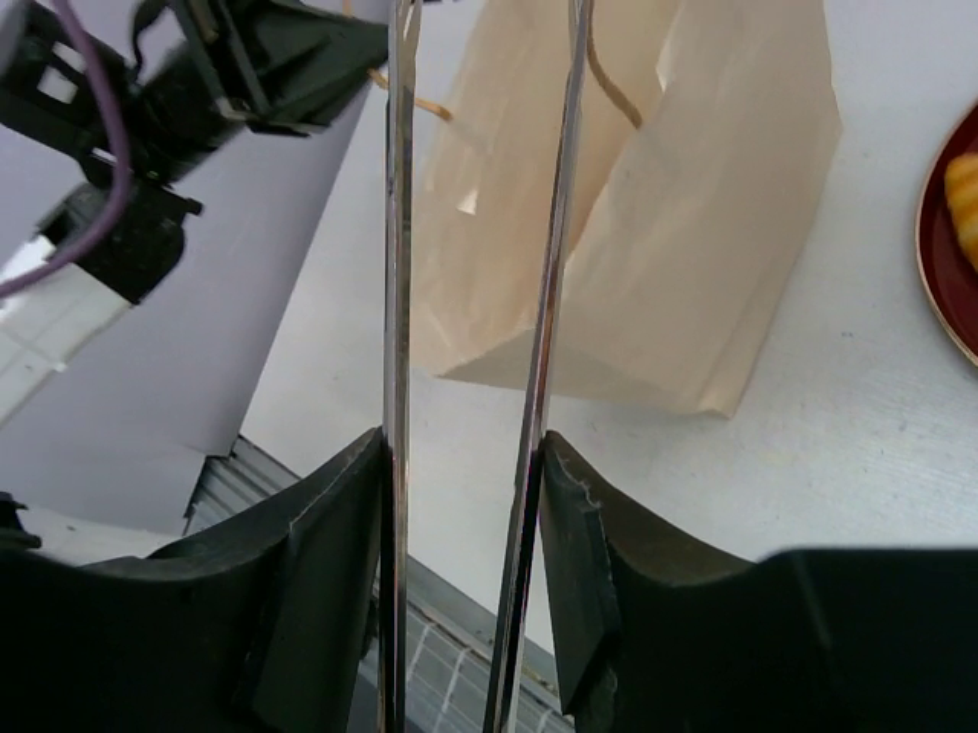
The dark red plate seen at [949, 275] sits 436 millimetres from the gripper's fingertips.
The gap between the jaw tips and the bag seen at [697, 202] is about 250 millimetres.
